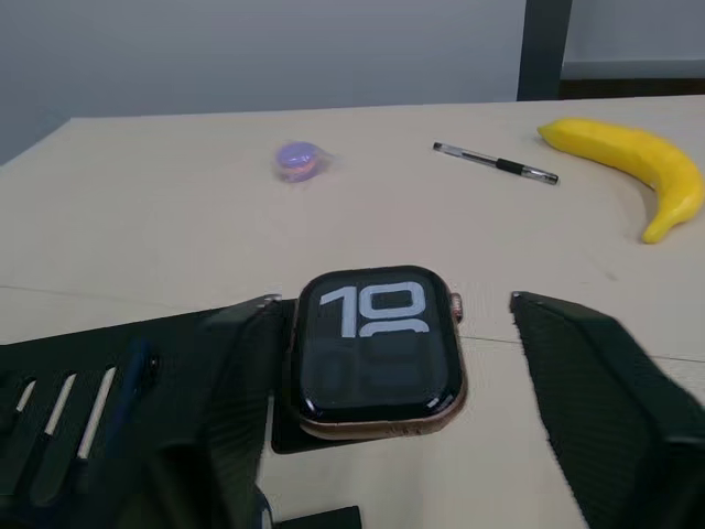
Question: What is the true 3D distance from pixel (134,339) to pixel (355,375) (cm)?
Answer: 4.8 centimetres.

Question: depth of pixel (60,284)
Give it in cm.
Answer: 39.4 centimetres.

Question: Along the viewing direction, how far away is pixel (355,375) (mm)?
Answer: 89 millimetres.

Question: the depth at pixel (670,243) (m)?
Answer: 0.340 metres.

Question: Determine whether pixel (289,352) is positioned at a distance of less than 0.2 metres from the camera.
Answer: Yes.

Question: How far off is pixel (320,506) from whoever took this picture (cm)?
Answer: 22.5 centimetres.

